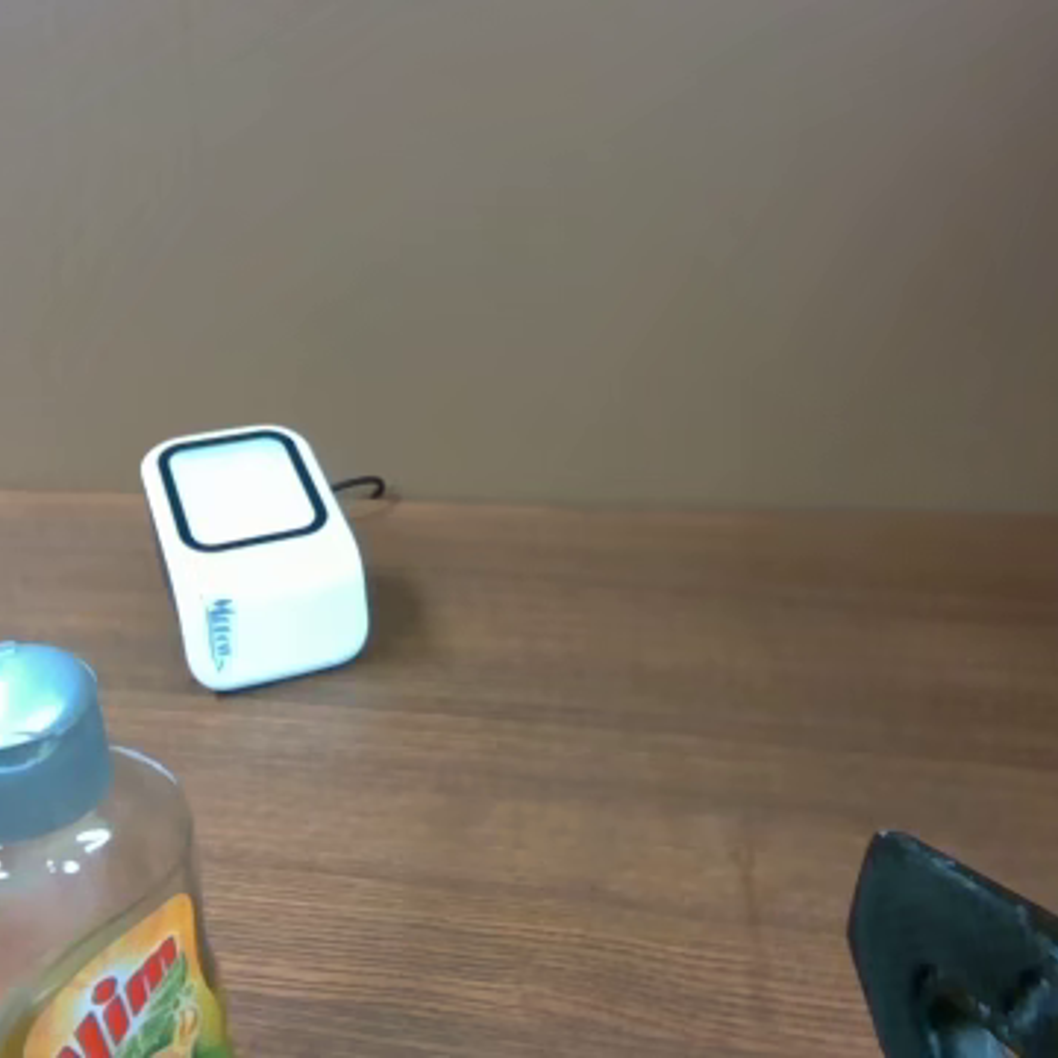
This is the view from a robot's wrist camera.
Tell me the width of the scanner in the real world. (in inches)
3.5in
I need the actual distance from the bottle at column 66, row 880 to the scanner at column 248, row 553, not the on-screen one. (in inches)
10.9in
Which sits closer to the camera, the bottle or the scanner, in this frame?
The bottle
